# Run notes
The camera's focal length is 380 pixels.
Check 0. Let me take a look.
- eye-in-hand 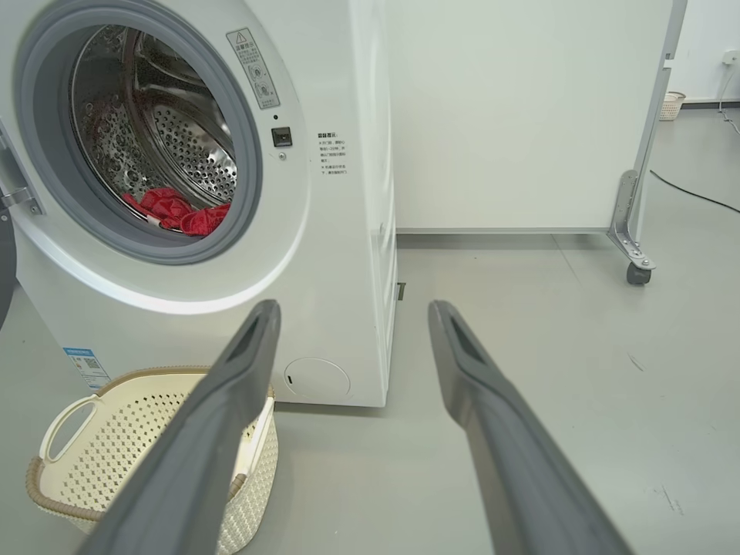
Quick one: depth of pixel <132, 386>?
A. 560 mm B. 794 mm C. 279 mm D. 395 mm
A. 560 mm
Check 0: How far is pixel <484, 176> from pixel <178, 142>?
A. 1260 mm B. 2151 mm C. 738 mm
C. 738 mm
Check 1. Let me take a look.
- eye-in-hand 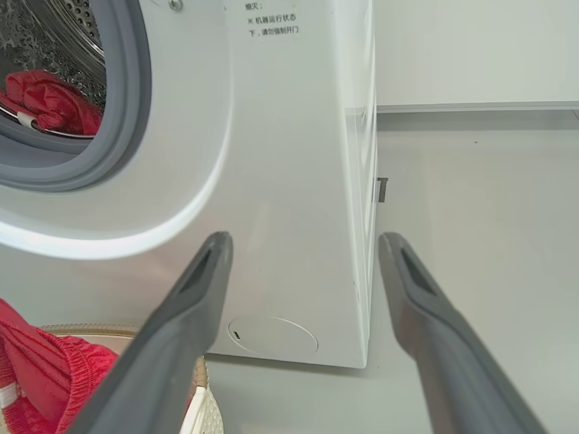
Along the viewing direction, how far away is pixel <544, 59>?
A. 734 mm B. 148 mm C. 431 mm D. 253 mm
A. 734 mm
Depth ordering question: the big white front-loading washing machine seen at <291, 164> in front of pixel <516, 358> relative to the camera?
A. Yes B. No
A. Yes
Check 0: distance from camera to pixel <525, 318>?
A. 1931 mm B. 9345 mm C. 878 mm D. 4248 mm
C. 878 mm
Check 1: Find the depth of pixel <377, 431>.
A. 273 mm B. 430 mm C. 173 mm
B. 430 mm
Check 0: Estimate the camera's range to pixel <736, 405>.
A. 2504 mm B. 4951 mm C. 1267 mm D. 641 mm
D. 641 mm
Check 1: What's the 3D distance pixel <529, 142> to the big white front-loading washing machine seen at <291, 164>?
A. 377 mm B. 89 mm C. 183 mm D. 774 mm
D. 774 mm
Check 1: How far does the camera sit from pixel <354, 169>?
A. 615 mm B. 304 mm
B. 304 mm
